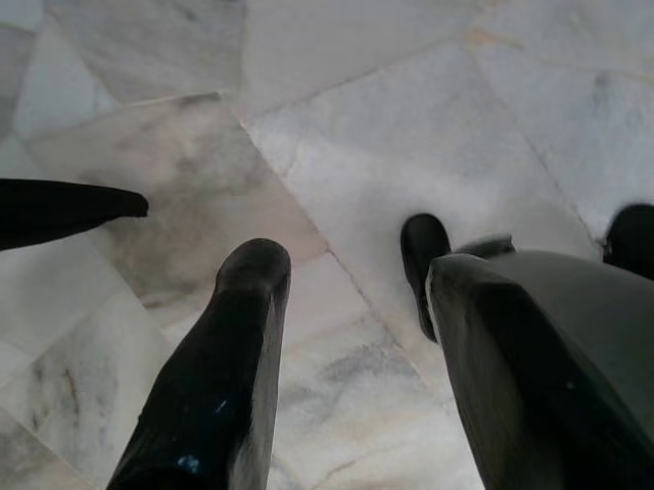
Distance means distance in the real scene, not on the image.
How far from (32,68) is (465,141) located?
26.56 inches

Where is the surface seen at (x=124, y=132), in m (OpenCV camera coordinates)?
(-0.322, -0.179, 0.640)

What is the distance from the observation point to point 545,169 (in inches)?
22.93

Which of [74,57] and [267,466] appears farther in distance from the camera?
[74,57]

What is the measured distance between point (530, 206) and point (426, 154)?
16.6 cm

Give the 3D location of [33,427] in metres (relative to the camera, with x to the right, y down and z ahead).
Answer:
(-0.528, 0.320, 0.731)

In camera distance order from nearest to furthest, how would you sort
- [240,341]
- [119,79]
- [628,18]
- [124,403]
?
[240,341] < [628,18] < [119,79] < [124,403]

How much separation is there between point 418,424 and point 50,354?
62.9cm

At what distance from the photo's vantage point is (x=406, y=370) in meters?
0.638

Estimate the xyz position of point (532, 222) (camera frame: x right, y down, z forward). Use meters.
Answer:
(0.290, -0.036, 0.593)

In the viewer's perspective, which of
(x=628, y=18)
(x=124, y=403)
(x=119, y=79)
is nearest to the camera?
(x=628, y=18)

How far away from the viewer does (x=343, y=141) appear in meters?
0.605

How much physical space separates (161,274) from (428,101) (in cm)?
48.7

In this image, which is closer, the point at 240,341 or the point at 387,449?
the point at 240,341

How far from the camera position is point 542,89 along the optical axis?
56.9cm

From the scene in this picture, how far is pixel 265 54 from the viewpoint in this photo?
1.970 ft

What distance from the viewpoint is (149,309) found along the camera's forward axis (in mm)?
675

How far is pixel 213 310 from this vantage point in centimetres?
6.8

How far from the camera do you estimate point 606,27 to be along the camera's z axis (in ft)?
1.810

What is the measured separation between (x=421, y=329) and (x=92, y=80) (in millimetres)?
635

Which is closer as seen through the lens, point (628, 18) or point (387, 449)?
point (628, 18)

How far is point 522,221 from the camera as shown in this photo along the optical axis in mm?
595

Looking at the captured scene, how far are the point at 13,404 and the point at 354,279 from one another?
646mm
